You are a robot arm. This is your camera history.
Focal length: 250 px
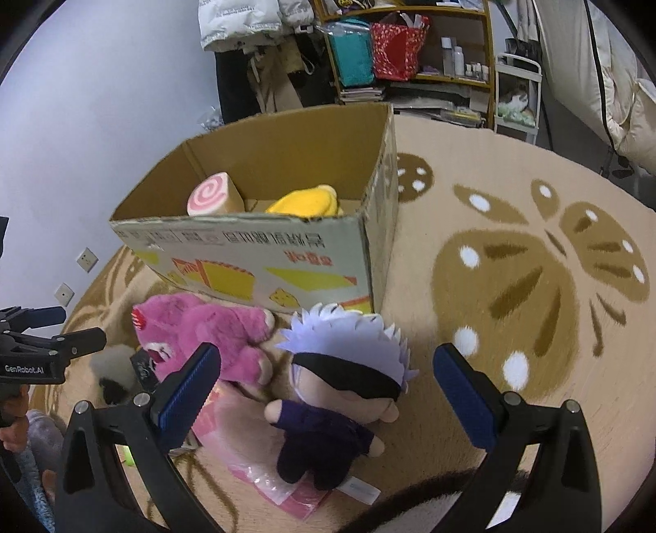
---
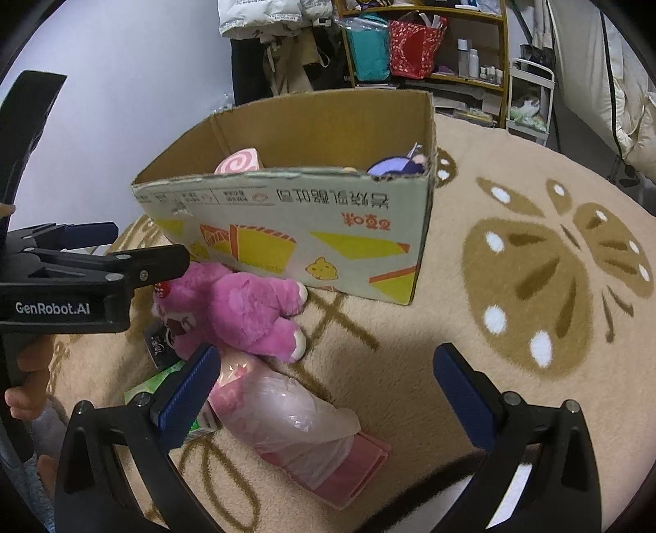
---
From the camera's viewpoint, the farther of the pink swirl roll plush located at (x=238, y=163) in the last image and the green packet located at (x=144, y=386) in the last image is the pink swirl roll plush.
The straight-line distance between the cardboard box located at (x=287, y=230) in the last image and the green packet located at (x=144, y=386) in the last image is 16cm.
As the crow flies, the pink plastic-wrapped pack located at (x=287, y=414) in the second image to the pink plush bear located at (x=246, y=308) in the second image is 7cm.
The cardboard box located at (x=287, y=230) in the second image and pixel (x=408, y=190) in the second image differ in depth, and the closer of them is pixel (x=408, y=190) in the second image.
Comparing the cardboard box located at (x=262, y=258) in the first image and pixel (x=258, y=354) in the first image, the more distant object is pixel (x=258, y=354) in the first image.
